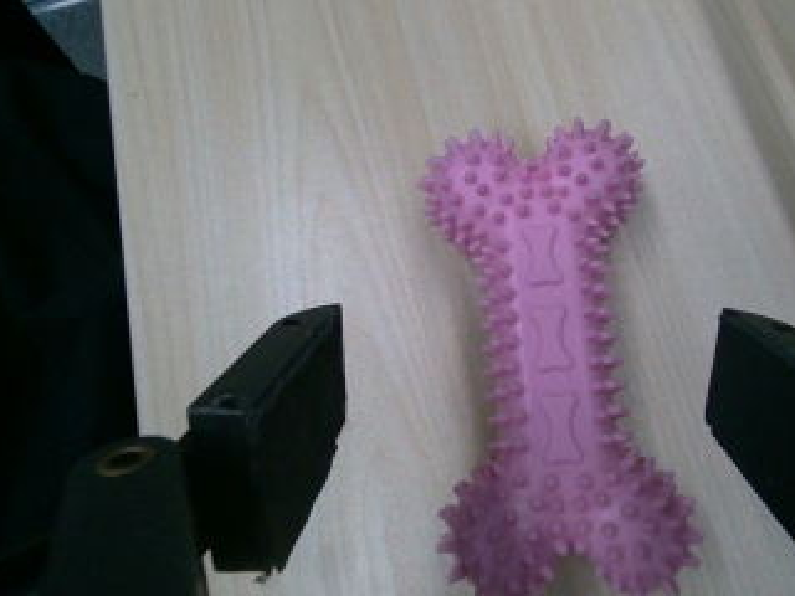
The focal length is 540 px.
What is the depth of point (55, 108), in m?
0.276
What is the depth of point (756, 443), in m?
0.086
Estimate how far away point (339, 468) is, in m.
0.151
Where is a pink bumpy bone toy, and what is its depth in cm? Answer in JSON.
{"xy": [565, 495], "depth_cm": 11.8}
